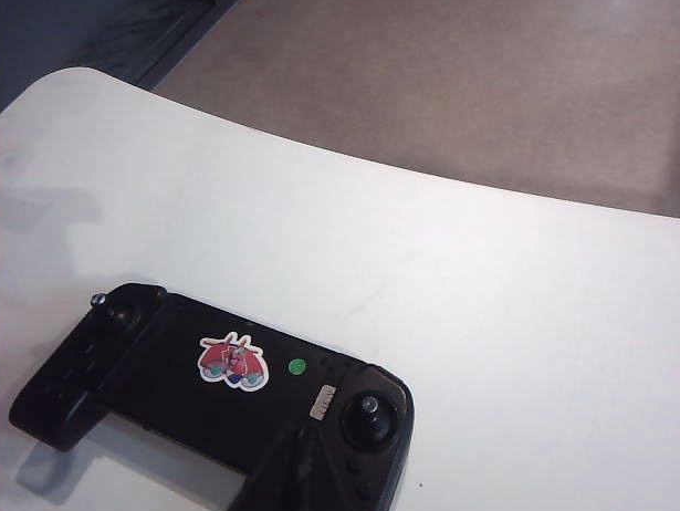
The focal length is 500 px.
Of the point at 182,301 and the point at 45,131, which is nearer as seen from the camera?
the point at 182,301

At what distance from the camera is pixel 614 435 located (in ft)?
0.898

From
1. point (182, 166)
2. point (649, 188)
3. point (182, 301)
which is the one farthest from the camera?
point (649, 188)

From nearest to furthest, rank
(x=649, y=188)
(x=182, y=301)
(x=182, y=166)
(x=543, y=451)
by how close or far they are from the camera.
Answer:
(x=543, y=451) < (x=182, y=301) < (x=182, y=166) < (x=649, y=188)

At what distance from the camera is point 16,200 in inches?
17.19

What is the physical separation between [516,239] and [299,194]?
0.547ft

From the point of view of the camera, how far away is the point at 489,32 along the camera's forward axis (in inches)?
59.24

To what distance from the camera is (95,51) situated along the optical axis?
1480 mm

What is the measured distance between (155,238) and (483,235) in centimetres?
24.8

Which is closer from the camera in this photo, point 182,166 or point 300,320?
point 300,320

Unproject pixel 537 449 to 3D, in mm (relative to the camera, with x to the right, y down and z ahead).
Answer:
(109, 107, 277)

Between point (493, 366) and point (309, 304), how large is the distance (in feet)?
0.413

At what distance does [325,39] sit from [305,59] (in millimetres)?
103

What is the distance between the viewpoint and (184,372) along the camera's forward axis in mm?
302

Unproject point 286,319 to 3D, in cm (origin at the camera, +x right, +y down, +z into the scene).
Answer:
(-3.6, 4.3, 34.2)

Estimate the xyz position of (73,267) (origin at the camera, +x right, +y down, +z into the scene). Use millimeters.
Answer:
(-204, 9, 392)

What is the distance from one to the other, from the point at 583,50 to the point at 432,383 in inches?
56.34

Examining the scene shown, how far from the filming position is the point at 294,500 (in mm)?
72

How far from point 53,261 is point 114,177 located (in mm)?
86

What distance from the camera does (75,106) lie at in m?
0.490

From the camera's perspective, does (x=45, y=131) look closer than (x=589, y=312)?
No

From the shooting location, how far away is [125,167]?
43.8 centimetres

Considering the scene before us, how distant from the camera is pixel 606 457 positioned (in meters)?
0.269
